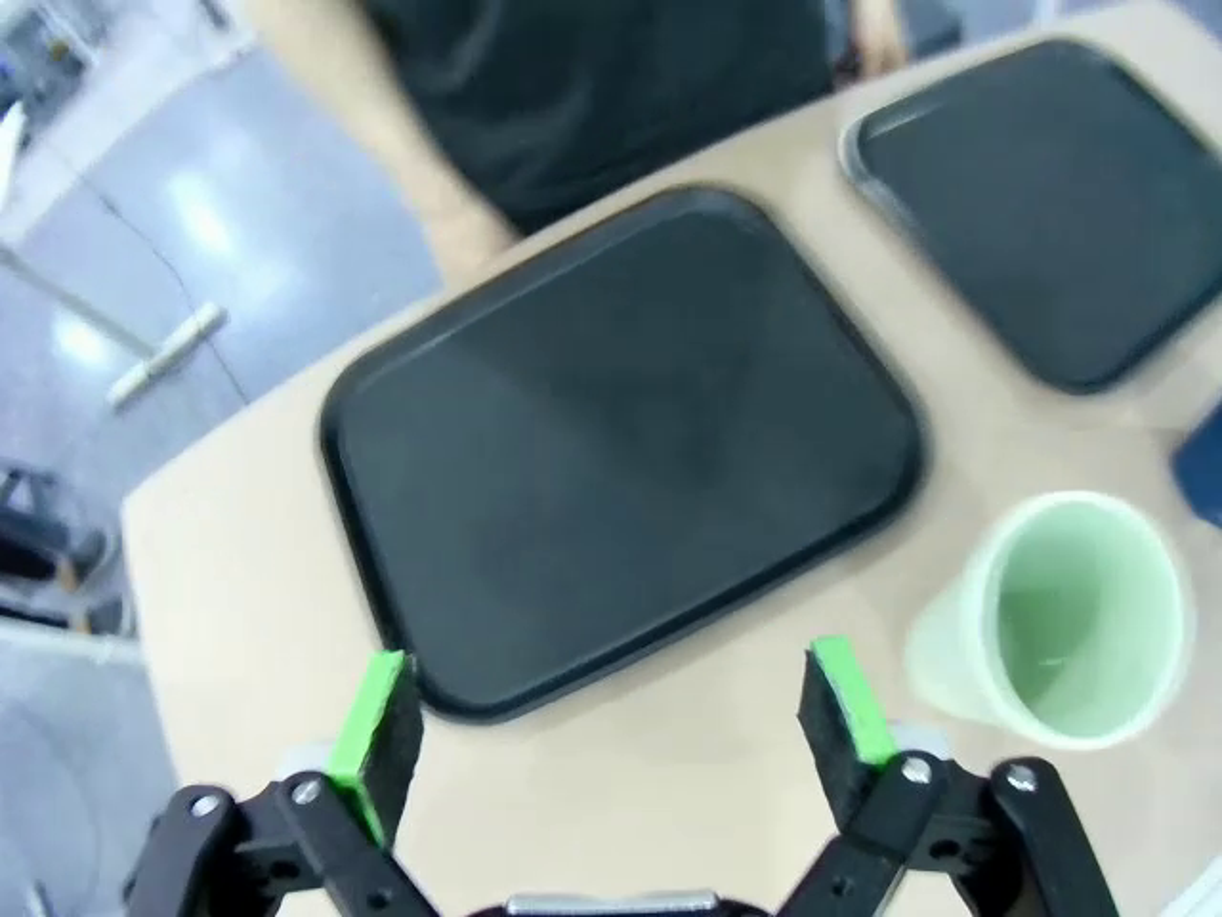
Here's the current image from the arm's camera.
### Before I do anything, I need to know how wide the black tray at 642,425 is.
33.9 centimeters

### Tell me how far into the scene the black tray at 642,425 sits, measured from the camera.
41.3 centimeters

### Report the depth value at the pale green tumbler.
27.4 centimeters

